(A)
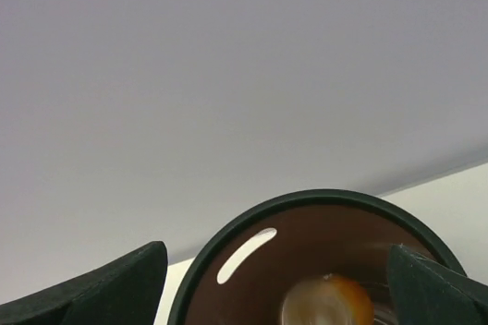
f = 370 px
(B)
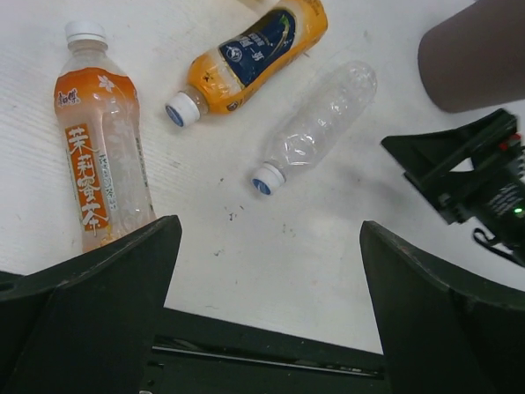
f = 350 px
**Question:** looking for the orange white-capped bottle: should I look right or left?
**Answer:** Left.

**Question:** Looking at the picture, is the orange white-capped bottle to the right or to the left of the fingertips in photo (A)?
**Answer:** Right.

